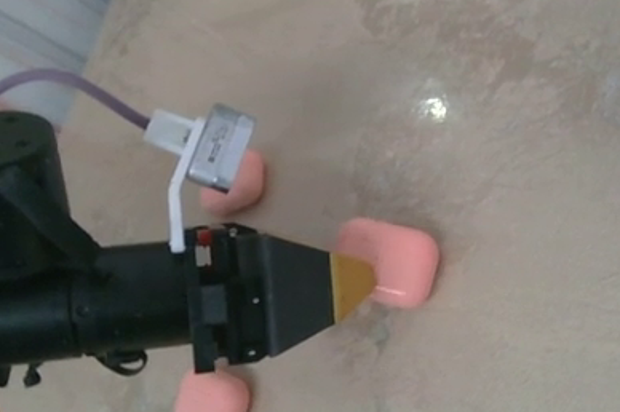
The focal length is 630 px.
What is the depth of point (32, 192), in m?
0.26
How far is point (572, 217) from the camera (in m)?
0.32
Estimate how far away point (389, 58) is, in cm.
44.6
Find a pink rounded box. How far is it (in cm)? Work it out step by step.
Position in the image: (403, 254)
Endpoints: (377, 301), (394, 223)
Apparent size = sqrt((394 - 377)**2 + (301 - 223)**2) = 80 px
True size ~ 4.6 cm
Distance from the camera = focal length * true size / apparent size = 630 * 4.6 / 80 = 36.2 cm
